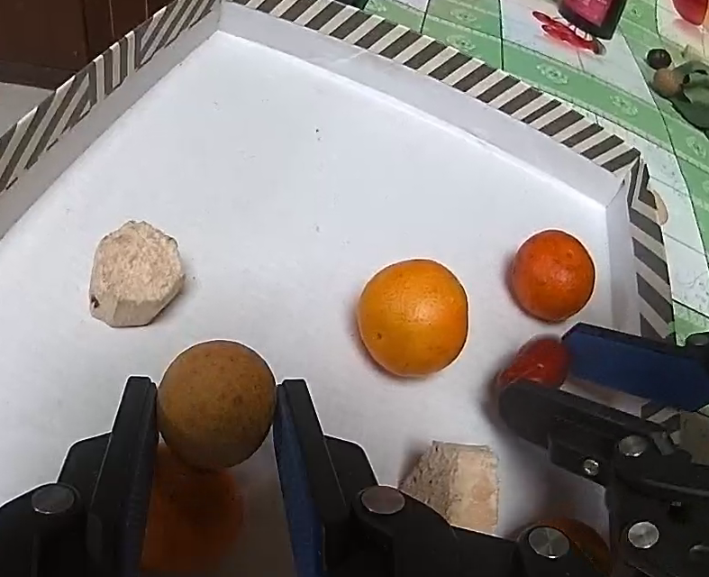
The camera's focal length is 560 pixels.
Q1. What's the z-distance of point column 431, row 1 from the camera?
A1. Approx. 386 millimeters

Q2. depth of point column 38, row 96
A2. Approx. 1333 millimeters

Q3. how far away is point column 373, row 449 from the camera in this shot
A3. Approx. 156 millimeters

Q4. Find the depth of point column 149, row 344.
A4. Approx. 152 millimeters

